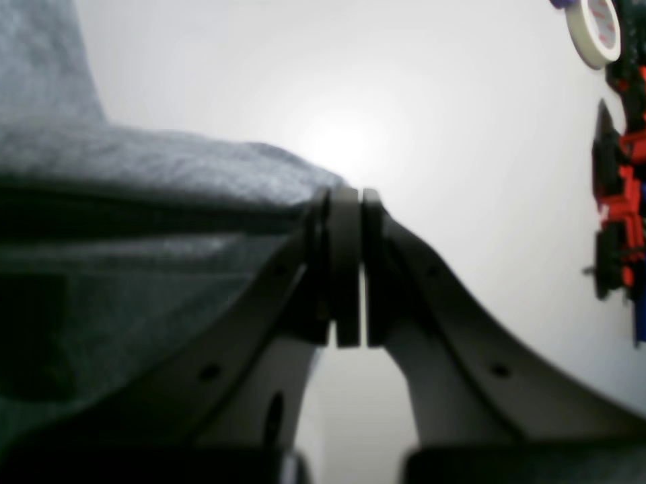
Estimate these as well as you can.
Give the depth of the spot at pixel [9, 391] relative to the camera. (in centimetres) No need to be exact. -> Roughly 14 cm
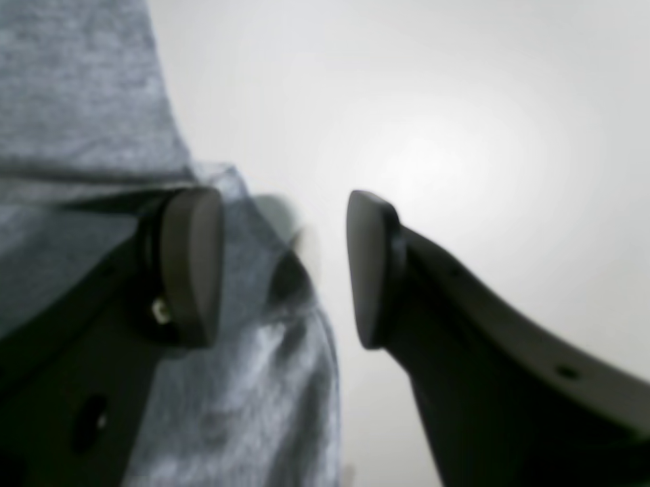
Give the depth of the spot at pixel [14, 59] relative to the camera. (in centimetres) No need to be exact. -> Roughly 9 cm
